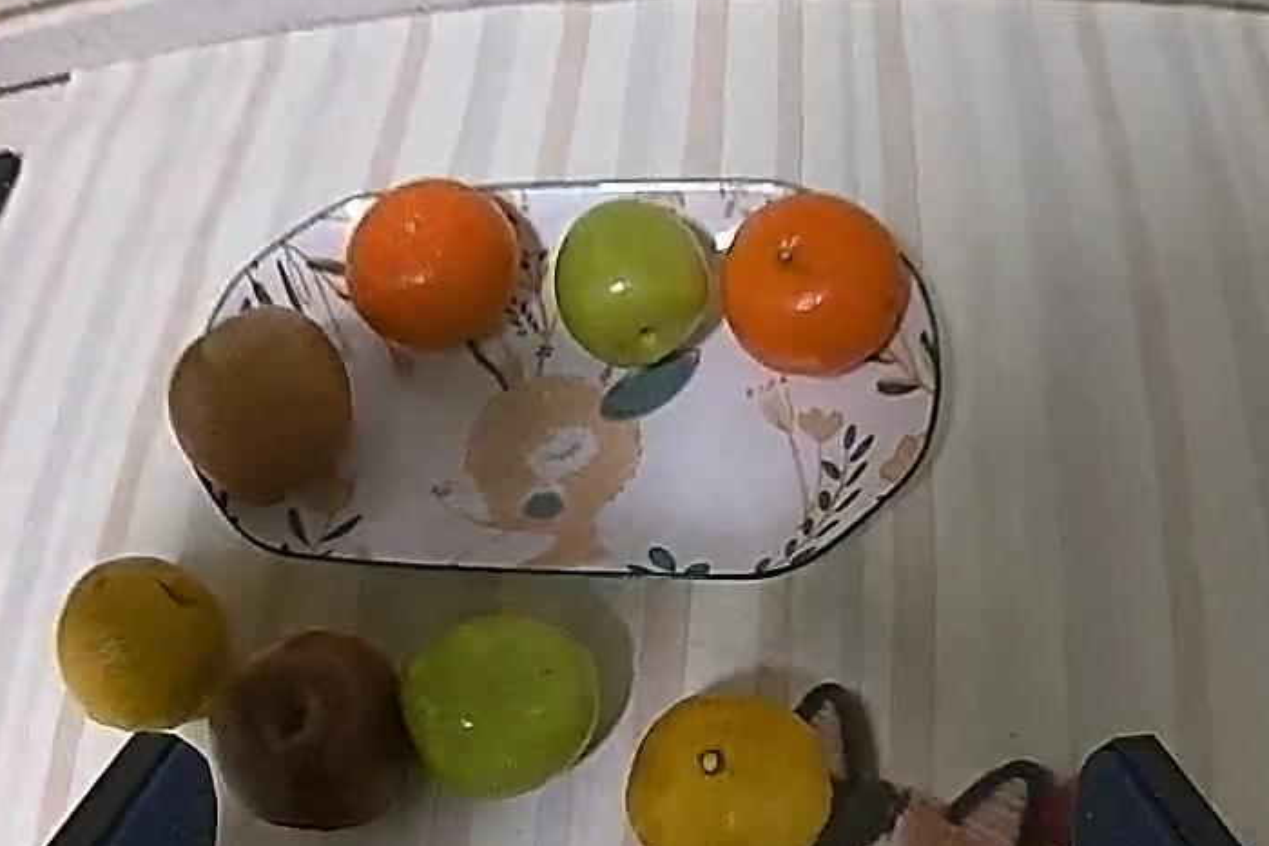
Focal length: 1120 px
> Coming at the green apple from the side opposite the brown pear: is that the left or right in the camera image?
Right
> From the camera's view, a person staring at the green apple hears 'look at the brown pear'. Which way do they turn, left or right?
Left
> The oval painted plate at [885, 455] would fall on which page of a book spread, left or right, if the image is printed as-is?
Right
